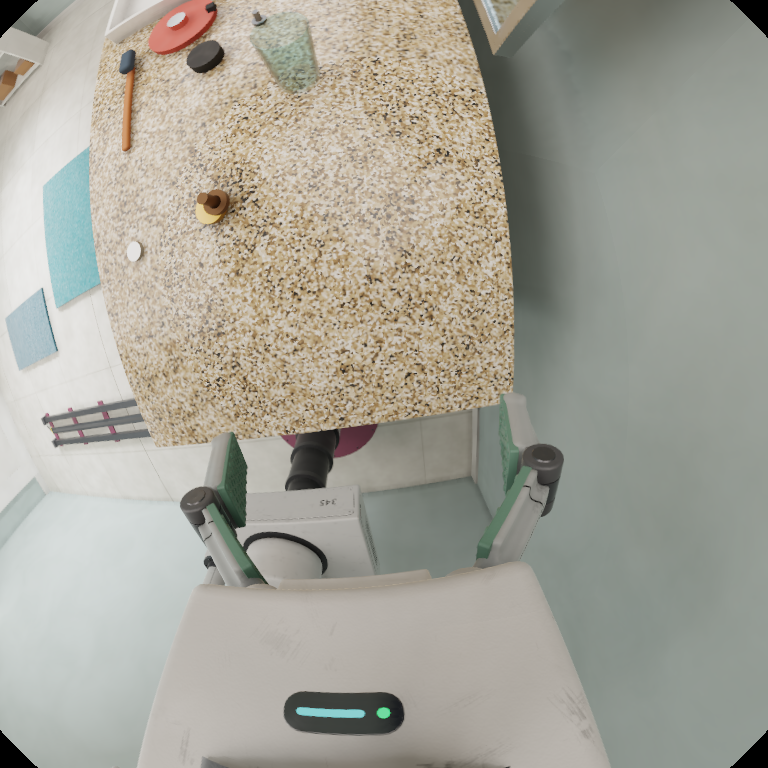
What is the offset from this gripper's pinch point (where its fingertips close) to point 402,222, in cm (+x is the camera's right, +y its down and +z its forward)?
(3.7, -26.8, 26.9)

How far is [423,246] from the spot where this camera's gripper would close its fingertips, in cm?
37.6

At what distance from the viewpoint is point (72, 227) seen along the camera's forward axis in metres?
1.003

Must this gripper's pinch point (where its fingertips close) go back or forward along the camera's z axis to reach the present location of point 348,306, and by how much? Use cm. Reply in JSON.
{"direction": "forward", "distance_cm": 31.6}

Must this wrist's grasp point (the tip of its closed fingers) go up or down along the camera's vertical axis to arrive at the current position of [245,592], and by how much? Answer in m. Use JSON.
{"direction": "down", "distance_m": 0.019}

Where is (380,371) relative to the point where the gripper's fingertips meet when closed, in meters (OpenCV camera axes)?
(0.003, -0.046, 0.361)

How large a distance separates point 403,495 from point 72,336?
2.381 metres

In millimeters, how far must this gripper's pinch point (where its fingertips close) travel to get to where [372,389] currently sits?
373

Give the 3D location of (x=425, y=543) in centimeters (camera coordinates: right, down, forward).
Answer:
(20.3, 78.2, 138.2)

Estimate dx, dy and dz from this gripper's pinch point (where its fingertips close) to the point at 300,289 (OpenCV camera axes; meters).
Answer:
(-0.120, -0.172, 0.301)

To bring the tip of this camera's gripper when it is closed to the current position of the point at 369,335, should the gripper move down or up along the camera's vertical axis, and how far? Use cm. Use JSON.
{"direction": "up", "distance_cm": 10.3}

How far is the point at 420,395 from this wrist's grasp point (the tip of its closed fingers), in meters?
0.389

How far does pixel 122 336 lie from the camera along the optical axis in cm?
45.7

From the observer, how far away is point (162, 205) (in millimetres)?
376

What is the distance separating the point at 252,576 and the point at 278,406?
0.482 meters

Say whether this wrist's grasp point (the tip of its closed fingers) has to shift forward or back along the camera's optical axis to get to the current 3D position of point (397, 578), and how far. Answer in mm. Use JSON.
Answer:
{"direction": "back", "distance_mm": 98}

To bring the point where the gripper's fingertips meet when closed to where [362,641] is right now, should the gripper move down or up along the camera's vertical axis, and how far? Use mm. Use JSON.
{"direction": "down", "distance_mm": 19}

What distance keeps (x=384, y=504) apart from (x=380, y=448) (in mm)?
333

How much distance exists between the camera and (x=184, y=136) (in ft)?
1.083

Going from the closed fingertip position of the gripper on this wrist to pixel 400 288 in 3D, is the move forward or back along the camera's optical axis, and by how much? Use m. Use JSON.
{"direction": "forward", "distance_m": 0.309}
